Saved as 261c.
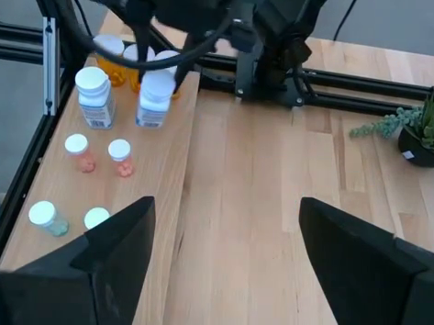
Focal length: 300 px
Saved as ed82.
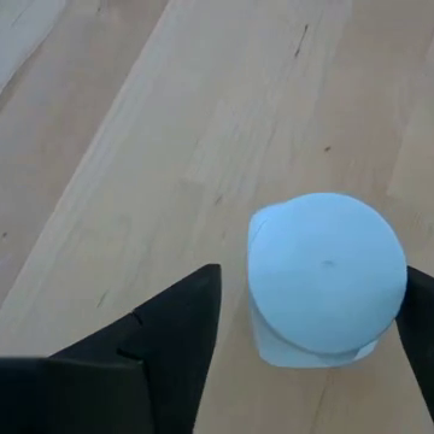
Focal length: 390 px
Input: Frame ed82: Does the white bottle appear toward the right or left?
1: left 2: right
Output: 2
